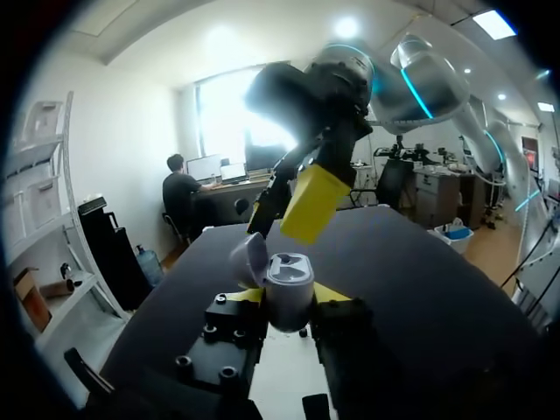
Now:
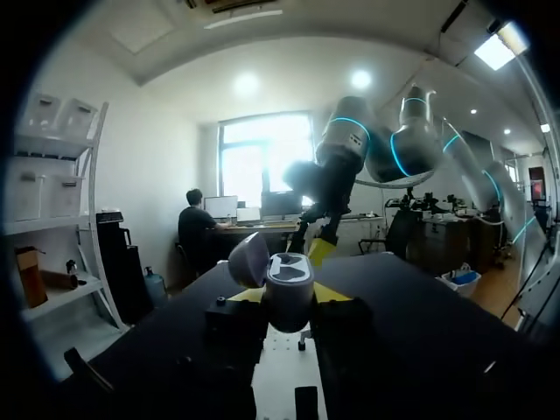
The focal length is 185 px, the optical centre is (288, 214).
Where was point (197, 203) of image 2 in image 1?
[179, 168]
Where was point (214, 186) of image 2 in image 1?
[195, 148]
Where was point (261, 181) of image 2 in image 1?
[243, 135]
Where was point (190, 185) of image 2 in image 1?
[169, 150]
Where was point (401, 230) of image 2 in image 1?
[392, 180]
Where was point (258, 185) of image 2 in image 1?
[240, 139]
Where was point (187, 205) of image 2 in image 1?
[169, 172]
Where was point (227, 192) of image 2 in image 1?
[208, 151]
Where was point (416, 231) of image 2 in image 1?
[408, 181]
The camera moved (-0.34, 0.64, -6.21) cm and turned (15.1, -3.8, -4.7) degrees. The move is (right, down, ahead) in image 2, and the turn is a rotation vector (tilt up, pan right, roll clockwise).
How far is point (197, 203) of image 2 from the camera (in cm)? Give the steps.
Same point in image 1: (179, 168)
Lens distortion: too large to triangulate
Estimated depth ≈ 209.0 cm
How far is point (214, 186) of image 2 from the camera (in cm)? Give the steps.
Same point in image 1: (195, 148)
Lens distortion: too large to triangulate
Estimated depth ≈ 292.2 cm
